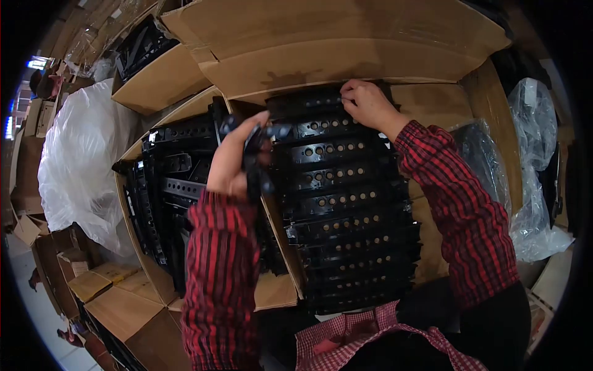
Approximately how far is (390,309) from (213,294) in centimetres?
42.0

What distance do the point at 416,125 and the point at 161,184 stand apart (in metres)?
0.642

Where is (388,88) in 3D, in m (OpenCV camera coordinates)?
(0.220, -0.229, 0.349)

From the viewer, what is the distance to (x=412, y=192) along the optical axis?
1.176 ft

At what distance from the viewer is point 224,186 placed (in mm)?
230

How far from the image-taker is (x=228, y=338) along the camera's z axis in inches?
6.72

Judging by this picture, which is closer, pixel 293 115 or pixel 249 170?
pixel 249 170

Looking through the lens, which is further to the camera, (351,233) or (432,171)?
(351,233)

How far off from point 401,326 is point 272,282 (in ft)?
1.469

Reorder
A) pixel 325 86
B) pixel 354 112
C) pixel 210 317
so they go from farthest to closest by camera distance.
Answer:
pixel 325 86 > pixel 354 112 > pixel 210 317

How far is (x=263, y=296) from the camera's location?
0.458 m

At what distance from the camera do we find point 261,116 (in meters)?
0.248

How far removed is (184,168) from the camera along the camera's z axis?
47.8 cm

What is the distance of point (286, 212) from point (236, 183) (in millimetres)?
182

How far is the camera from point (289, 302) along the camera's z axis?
41.7cm

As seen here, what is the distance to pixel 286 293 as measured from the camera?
0.470 meters

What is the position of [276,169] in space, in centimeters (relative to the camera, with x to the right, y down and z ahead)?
(-3.2, -4.2, 39.8)

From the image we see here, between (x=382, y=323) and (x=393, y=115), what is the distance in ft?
1.672

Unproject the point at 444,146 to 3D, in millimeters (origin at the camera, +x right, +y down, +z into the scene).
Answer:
(221, -62, 204)

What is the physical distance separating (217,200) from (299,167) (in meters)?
0.215

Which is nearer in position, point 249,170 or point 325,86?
point 249,170

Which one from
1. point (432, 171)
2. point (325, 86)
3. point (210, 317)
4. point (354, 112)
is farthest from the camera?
point (325, 86)

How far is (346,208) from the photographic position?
38.8cm
